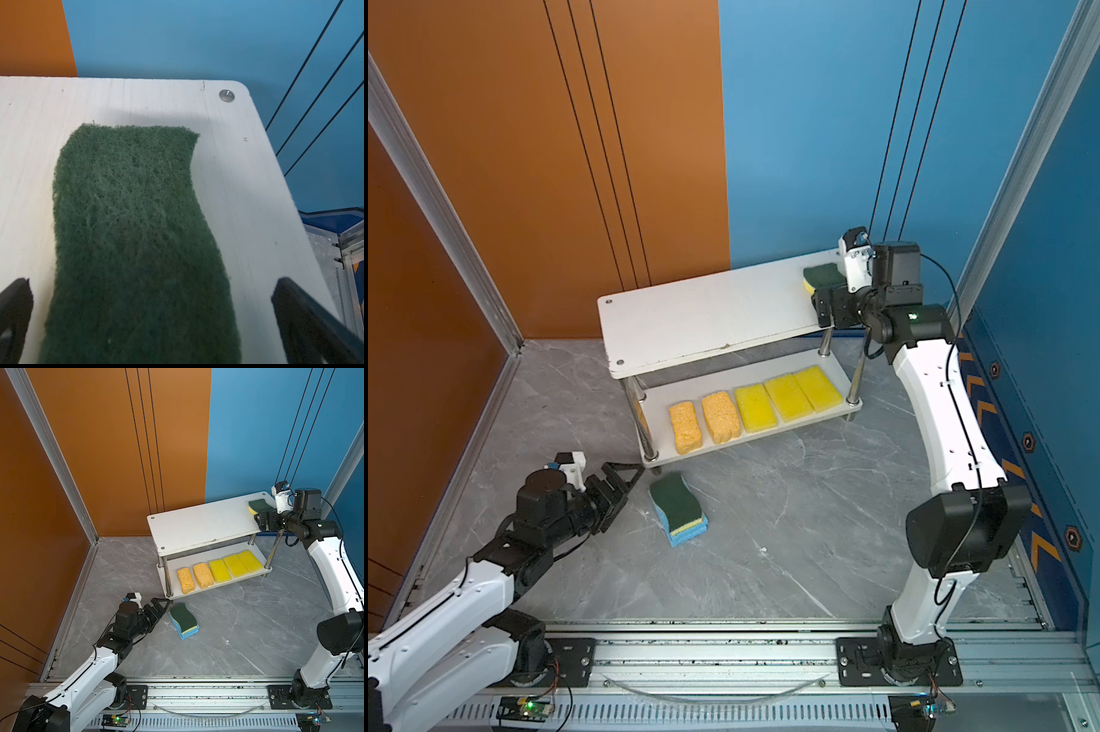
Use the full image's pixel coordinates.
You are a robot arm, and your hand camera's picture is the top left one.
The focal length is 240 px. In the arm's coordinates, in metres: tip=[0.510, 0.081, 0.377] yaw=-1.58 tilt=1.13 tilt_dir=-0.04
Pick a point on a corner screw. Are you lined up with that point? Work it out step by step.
Corner screw: pixel (226, 95)
Going straight down, the gripper lands at: (153, 290)
Offset right in the image ≈ 0.059 m
Offset up in the image ≈ 0.132 m
Image right, in the arm's axes = (cos(yaw), sin(yaw)) = (cos(-1.58), sin(-1.58)) = (-0.009, -1.000)
Image up, in the arm's axes = (-sin(yaw), cos(yaw)) = (1.000, -0.009)
Move = offset right × image right + offset up × image up = 0.059 × (-0.009, -1.000) + 0.132 × (1.000, -0.009) = (0.131, -0.060) m
New position = tip + move = (0.510, 0.081) + (0.131, -0.060) = (0.641, 0.021) m
Length of the move = √(0.131² + (-0.060)²) = 0.144 m
Lined up (within 0.02 m)? 0.144 ≥ 0.02, so no
